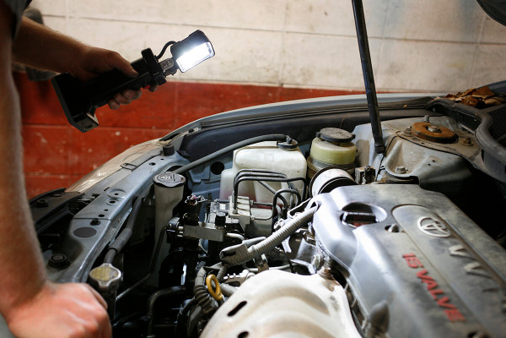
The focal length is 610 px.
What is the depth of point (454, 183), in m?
0.952
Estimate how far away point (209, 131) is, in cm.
121.7
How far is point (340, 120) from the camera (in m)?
1.216
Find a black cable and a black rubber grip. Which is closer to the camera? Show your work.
Black cable: pixel (230, 149), depth ~ 116.3 cm
Black rubber grip: pixel (100, 90), depth ~ 102.0 cm
Compare the depths: 102.0 < 116.3
Answer: black rubber grip
